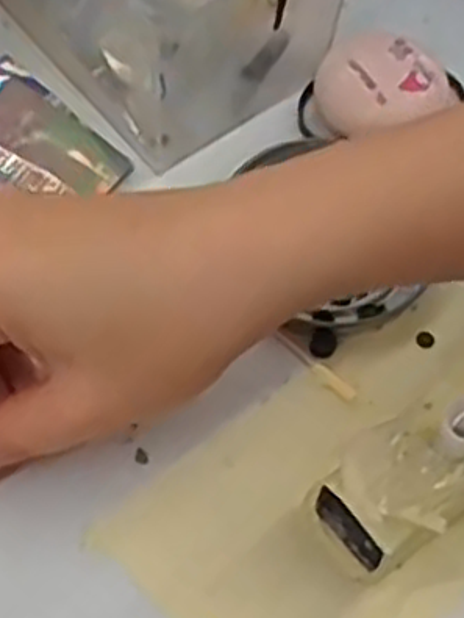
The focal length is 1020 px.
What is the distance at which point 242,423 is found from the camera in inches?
13.43

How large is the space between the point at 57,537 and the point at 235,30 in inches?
7.17

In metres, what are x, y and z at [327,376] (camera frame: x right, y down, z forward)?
(0.033, 0.023, 0.351)

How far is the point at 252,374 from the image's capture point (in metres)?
0.35

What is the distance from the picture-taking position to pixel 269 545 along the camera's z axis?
1.043 ft

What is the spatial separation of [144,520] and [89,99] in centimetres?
17.5

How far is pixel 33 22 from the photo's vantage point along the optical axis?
0.42 metres

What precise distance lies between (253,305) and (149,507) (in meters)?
0.09

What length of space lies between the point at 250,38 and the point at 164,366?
15.1 centimetres

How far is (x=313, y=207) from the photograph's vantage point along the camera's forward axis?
27.5cm

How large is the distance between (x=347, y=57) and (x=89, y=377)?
184mm

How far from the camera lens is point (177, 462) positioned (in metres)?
0.33

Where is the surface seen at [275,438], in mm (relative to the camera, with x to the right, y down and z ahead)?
(15, 43, 338)

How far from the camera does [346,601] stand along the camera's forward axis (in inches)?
12.27

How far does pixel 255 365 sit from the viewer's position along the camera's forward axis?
0.35 meters

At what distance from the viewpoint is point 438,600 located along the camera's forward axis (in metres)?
0.31

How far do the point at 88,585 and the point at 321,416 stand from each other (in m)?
0.10

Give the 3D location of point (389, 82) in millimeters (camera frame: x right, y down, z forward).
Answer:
(57, -82, 390)
